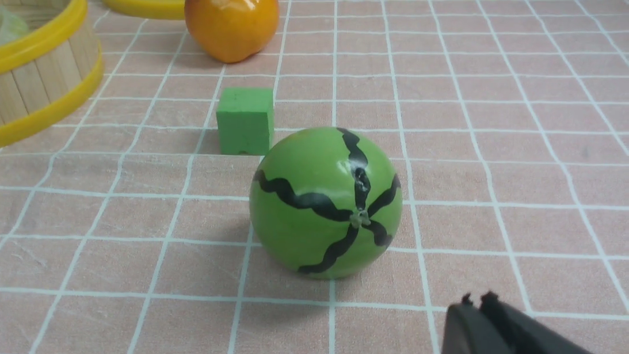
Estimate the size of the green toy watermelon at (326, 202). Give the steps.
Real size ~ 7.2 cm
Edges: (257, 168), (393, 236)
Size in the image = sqrt((393 - 257)**2 + (236 - 168)**2) = 152 px
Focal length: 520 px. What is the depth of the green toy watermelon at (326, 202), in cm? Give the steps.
Depth = focal length * real size / size in the image = 520 * 7.2 / 152 = 24.6 cm
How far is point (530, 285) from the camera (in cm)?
26.9
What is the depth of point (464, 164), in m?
0.343
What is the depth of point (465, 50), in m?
0.454
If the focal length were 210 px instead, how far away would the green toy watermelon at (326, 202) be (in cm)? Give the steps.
Depth = focal length * real size / size in the image = 210 * 7.2 / 152 = 9.9 cm
